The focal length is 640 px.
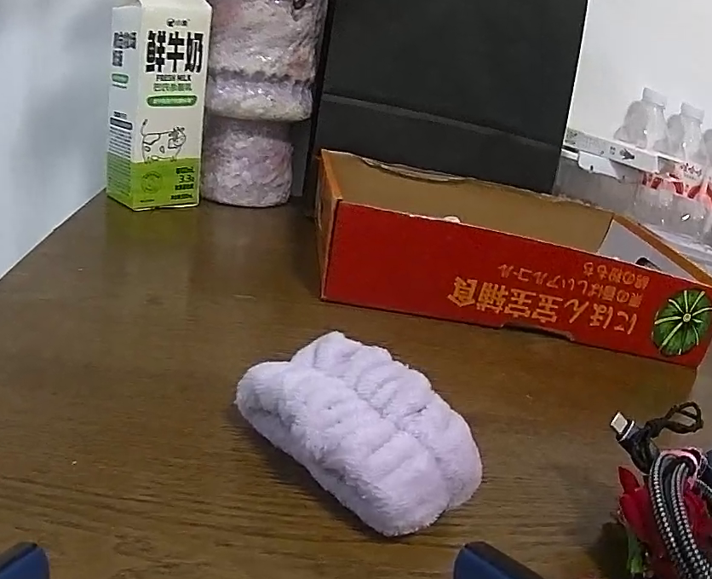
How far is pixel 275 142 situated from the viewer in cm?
62.8

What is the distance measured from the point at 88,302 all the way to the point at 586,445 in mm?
308

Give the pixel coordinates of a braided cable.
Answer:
[678,514]

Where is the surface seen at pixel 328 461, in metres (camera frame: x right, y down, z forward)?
(-0.009, 0.062, 0.223)

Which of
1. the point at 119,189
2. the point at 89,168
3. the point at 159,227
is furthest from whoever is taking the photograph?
the point at 89,168

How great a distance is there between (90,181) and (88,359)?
0.483 metres

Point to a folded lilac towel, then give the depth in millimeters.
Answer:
(363,454), 218 millimeters

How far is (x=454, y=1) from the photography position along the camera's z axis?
1.924 feet

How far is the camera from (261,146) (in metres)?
0.622

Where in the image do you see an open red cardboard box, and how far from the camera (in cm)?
(512,284), 43.6 cm

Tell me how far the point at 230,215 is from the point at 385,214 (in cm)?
23.6

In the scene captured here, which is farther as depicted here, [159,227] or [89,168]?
[89,168]

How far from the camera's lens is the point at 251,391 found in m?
0.251

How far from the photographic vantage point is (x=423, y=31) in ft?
1.953

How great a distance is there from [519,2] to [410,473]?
1.754ft

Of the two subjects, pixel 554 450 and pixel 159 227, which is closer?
pixel 554 450

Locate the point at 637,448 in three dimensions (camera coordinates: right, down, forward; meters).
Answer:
(0.124, 0.063, 0.251)

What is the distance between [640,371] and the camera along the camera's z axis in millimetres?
442

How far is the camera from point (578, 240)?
0.665m

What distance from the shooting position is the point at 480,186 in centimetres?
63.7
